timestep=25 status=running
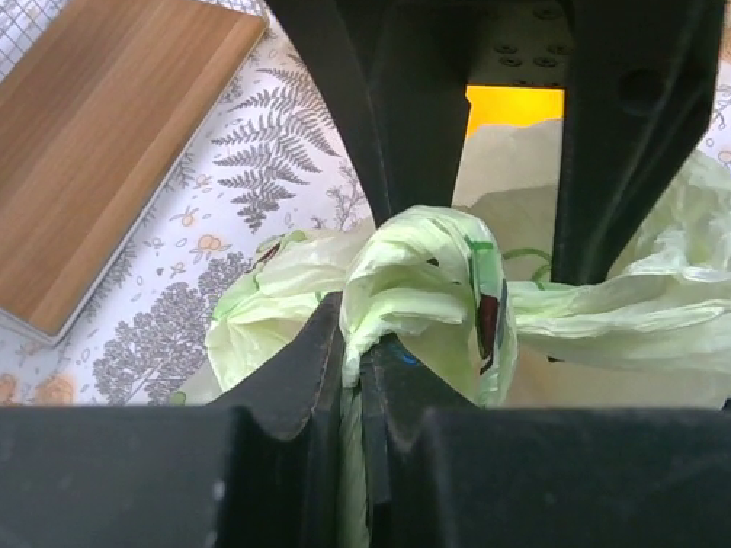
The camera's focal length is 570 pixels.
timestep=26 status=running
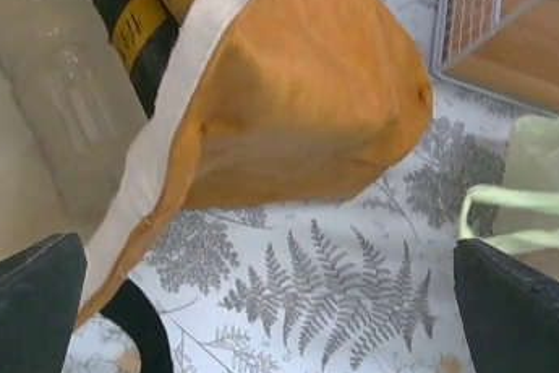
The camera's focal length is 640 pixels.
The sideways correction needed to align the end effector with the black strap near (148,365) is 7.5 centimeters left.
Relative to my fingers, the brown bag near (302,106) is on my right.
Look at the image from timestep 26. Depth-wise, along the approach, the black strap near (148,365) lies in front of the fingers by 7.8 centimeters.
